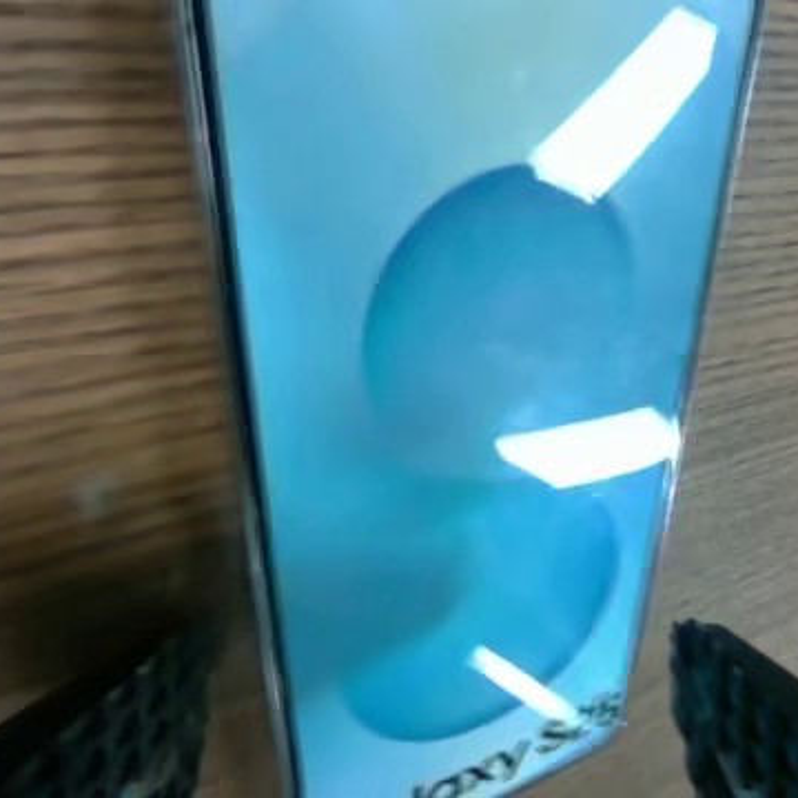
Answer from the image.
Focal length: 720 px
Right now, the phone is 63 mm from the gripper tips.
